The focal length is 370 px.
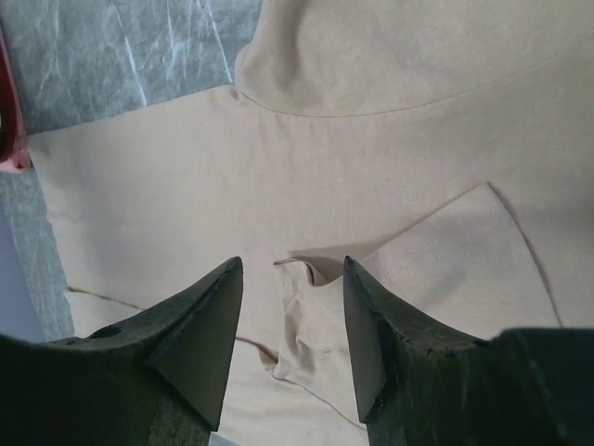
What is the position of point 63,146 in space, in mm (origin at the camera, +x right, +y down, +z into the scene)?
(-292, -91, 437)

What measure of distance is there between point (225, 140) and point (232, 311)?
183 mm

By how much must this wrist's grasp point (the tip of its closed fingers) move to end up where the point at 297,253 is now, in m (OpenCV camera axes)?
(0.000, 0.005, 0.119)

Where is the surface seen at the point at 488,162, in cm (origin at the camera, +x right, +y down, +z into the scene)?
(9.3, -3.0, 18.3)

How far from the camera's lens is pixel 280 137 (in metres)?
0.25

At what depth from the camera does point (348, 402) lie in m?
0.27

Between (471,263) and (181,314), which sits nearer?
(181,314)

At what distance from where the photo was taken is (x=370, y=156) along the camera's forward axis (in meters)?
0.22

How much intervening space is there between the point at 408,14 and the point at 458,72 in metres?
0.04

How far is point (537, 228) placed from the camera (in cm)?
17.7

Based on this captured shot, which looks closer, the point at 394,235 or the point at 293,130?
the point at 394,235

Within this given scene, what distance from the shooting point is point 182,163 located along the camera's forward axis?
1.044ft

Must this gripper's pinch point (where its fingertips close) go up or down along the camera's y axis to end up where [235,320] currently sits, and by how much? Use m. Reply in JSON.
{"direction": "down", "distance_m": 0.018}

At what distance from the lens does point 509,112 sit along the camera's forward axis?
17.3 cm

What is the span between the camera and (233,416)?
0.37 metres

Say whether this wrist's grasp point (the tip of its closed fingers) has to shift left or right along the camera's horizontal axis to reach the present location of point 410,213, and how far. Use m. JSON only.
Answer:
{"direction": "right", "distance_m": 0.067}

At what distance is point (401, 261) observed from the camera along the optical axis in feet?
0.71

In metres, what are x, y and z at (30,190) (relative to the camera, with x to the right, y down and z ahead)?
(-0.403, -0.044, 0.530)

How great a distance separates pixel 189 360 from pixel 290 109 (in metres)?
0.19

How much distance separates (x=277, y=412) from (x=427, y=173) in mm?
250

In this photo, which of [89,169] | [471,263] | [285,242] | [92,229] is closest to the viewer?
[471,263]

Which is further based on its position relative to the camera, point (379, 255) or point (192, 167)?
point (192, 167)

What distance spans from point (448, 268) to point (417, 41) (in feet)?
0.41

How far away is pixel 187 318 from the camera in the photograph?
0.09 meters

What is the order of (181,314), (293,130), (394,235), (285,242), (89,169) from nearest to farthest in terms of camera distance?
(181,314) → (394,235) → (293,130) → (285,242) → (89,169)

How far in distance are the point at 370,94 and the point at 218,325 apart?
0.16 meters

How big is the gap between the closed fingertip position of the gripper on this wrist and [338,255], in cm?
10.3
